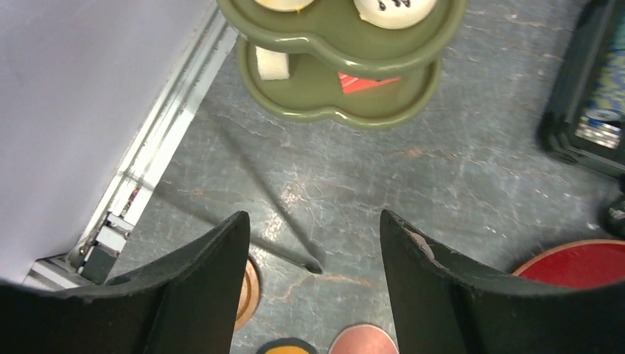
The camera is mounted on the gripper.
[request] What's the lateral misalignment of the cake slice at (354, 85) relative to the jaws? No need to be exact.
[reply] 5 centimetres to the right
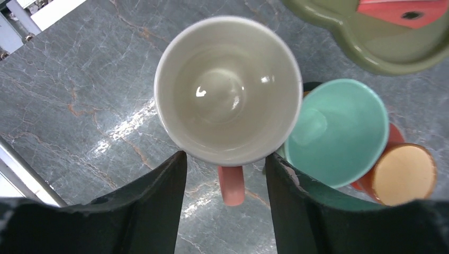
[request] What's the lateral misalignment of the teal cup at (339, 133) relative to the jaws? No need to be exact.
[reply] 12 centimetres to the right
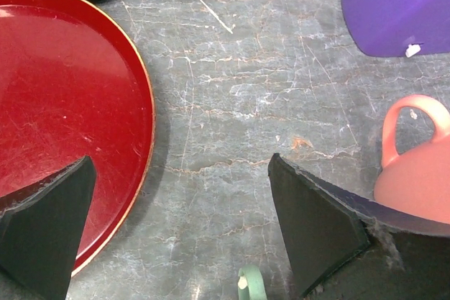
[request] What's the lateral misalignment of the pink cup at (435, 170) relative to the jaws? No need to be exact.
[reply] 17 centimetres to the right
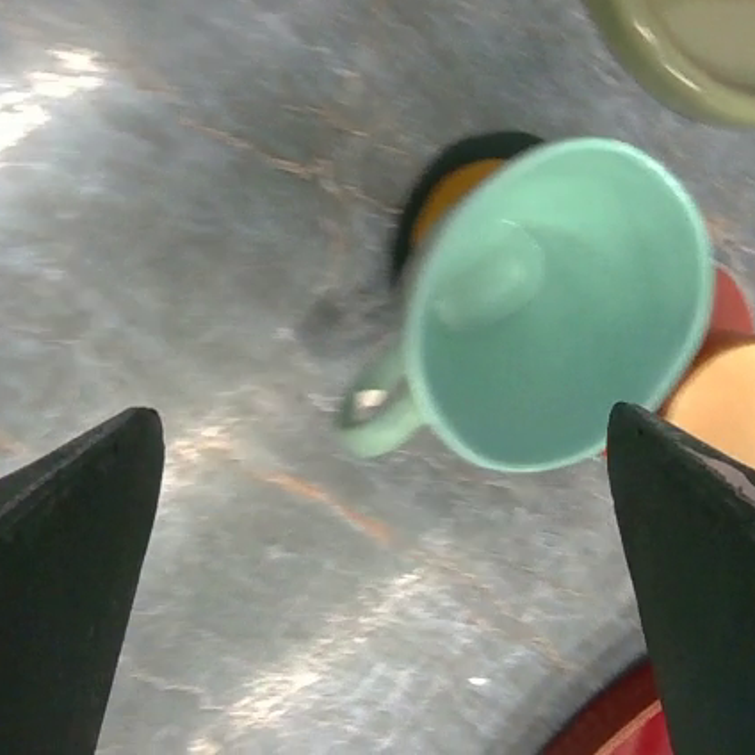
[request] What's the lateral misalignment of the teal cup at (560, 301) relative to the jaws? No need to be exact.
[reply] 6 centimetres to the right
